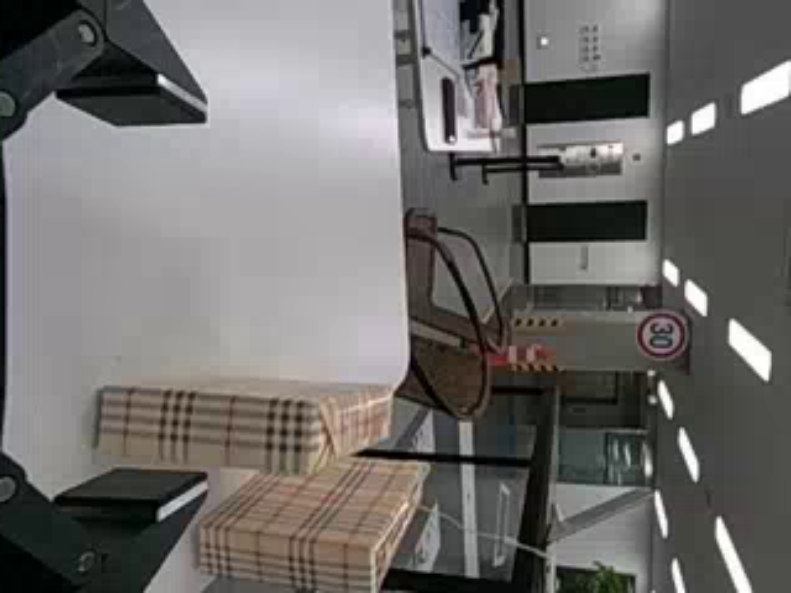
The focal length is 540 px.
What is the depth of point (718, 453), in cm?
615.5
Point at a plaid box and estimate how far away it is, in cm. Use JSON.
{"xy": [278, 426], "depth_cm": 21.5}
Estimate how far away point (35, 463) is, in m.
0.212
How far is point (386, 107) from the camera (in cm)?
62.2
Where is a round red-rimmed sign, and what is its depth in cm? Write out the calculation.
Location: (663, 327)
Endpoints: (638, 336), (688, 336)
Span in the image = 688 − 638 = 50 px
Real span ≈ 42.2 cm
Distance = focal length × real span / span in the image = 540 × 42.2 / 50 = 455.8 cm
